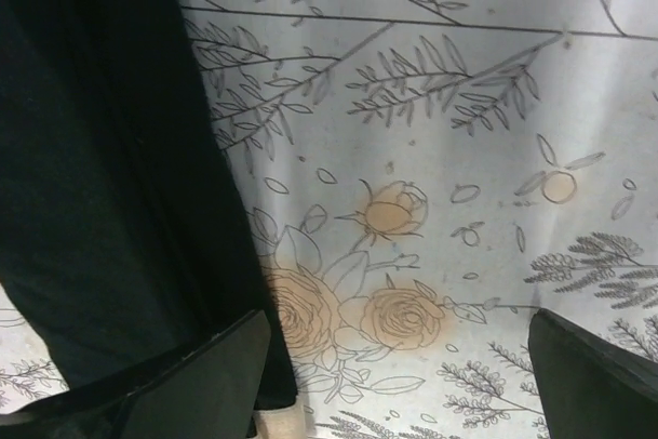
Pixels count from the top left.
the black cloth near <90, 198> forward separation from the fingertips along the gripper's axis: 1.1 cm.
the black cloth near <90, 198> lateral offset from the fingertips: Left by 8.2 cm.
